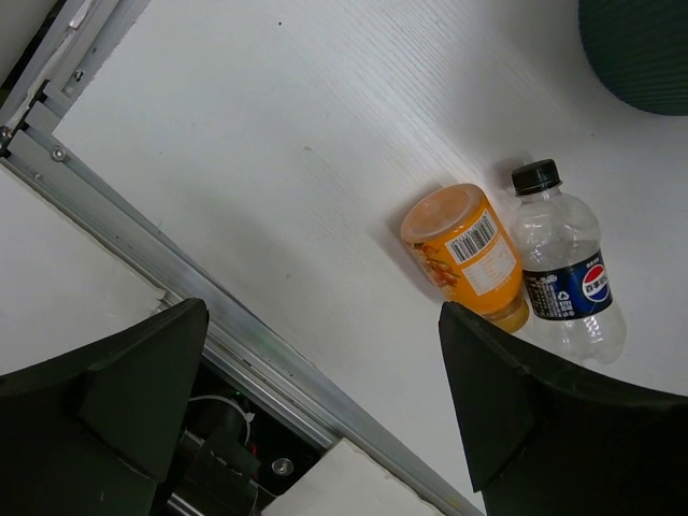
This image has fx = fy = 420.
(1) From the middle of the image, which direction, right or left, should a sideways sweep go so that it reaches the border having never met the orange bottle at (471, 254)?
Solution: left
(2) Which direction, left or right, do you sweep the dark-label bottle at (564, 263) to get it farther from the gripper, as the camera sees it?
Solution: right
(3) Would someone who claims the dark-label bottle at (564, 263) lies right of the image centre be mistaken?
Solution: no
